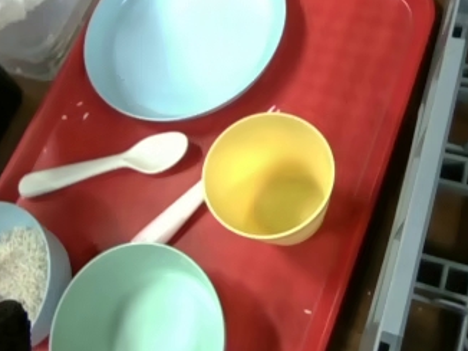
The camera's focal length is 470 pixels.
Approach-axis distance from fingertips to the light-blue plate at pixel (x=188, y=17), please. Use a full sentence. Along the gripper's pointing direction, the light-blue plate at pixel (x=188, y=17) lies ahead of the fingertips by 36.6 centimetres.
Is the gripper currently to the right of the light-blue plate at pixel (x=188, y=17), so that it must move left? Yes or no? Yes
